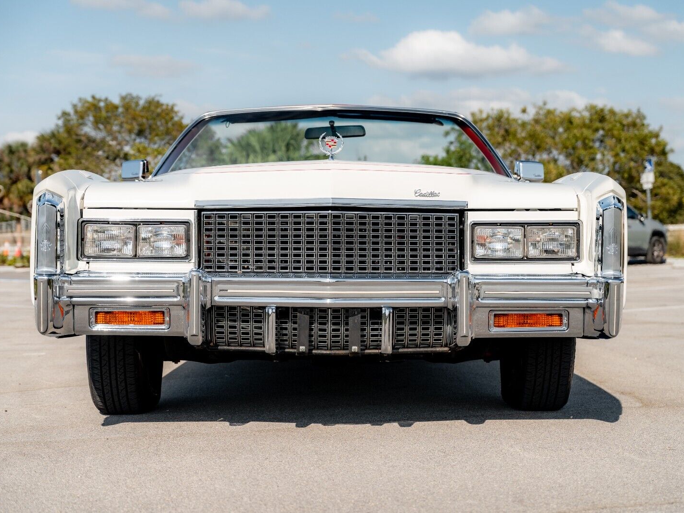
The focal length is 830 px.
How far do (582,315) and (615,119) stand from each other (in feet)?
110

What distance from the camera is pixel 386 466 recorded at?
3.59 m

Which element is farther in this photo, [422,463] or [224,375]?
[224,375]

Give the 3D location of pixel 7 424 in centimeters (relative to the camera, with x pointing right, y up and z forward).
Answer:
(-180, -90, 444)

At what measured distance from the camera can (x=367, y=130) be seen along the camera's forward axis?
17.7 ft

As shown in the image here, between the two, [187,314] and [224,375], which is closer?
[187,314]

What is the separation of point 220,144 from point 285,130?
444 millimetres

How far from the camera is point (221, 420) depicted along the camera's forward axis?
446 cm

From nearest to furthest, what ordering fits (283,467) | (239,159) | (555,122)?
(283,467) < (239,159) < (555,122)

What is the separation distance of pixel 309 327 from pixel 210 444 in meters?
0.74

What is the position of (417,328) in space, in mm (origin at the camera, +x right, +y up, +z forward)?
(362, -347, 3976)

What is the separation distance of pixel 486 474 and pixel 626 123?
3492 centimetres

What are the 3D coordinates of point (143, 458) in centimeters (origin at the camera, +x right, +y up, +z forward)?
(-89, -91, 372)

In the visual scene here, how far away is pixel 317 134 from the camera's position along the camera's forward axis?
527 centimetres

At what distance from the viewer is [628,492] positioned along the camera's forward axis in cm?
324

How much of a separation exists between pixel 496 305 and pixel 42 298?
2148 millimetres

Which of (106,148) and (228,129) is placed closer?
(228,129)

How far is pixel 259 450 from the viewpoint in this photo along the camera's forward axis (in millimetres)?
3852

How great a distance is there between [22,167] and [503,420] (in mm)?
51324

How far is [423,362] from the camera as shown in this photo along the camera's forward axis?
6639 millimetres

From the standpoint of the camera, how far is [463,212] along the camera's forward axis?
4.05 m

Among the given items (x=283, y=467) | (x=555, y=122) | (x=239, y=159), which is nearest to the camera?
(x=283, y=467)

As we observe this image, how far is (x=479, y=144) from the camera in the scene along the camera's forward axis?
5.55 meters
